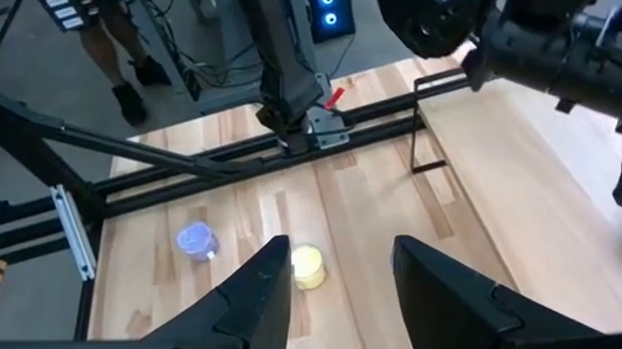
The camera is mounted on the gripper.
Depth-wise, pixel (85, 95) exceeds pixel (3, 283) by 0.66 m.
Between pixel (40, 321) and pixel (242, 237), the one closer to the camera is pixel (242, 237).
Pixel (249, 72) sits 1.96 m from the camera.
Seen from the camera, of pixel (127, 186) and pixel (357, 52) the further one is pixel (357, 52).
